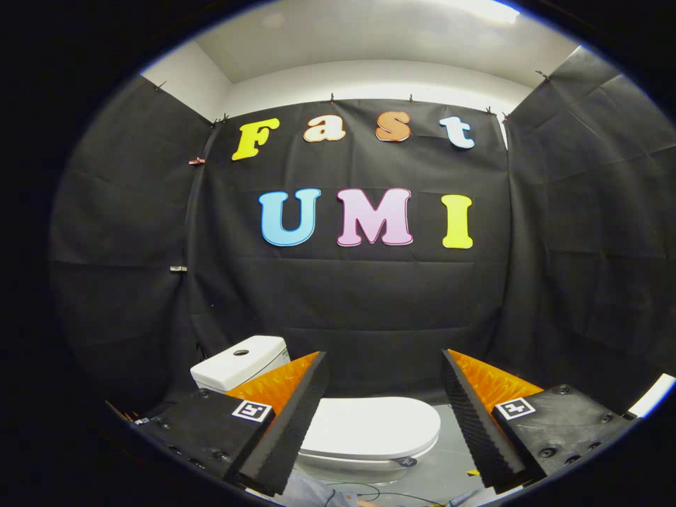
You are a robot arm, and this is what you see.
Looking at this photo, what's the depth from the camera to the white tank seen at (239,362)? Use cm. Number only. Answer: 52.2
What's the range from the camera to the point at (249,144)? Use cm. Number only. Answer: 142.4
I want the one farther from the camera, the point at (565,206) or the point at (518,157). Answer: point at (518,157)
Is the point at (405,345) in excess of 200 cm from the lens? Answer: Nope
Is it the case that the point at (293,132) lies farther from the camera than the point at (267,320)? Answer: Yep
